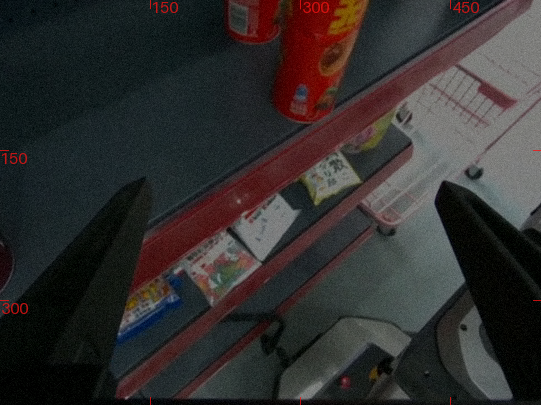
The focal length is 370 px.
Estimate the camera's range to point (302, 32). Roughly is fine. In camera coordinates, point (302, 32) has a depth of 12 inches.
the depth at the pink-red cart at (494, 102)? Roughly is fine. The pink-red cart at (494, 102) has a depth from the camera of 30 inches.
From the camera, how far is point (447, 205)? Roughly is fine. Point (447, 205) has a depth from the camera of 5 inches.
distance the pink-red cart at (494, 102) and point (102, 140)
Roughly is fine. The 3D distance between the pink-red cart at (494, 102) and point (102, 140) comes to 30 inches.
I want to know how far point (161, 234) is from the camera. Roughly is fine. Looking through the camera, point (161, 234) is about 12 inches away.
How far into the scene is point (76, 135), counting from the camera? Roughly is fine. In this image, the depth of point (76, 135) is roughly 13 inches.
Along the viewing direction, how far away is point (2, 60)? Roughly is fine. The range from the camera to point (2, 60) is 15 inches.
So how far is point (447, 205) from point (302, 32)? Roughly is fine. Point (302, 32) lies at a distance from point (447, 205) of about 9 inches.
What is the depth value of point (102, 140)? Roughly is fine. Point (102, 140) has a depth from the camera of 13 inches.
